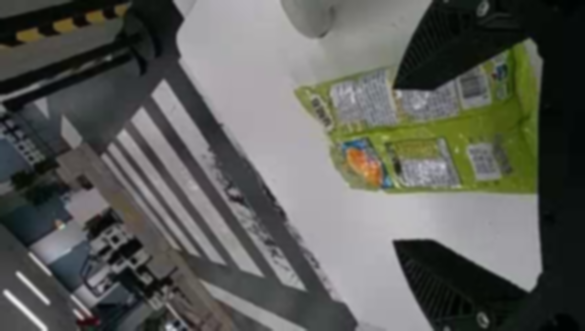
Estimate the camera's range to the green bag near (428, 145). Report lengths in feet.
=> 1.0 feet or so.
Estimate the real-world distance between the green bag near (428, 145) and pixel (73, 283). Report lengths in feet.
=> Estimated: 50.6 feet.
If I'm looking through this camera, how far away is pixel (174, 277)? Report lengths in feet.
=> Somewhere near 21.3 feet.
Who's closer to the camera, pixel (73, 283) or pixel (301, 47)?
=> Pixel (301, 47) is nearer the lens.
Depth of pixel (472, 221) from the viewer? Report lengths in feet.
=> Around 1.2 feet.
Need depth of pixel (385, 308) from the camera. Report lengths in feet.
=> It's roughly 2.0 feet from the lens.
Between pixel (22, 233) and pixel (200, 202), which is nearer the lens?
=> Pixel (200, 202), it seems.
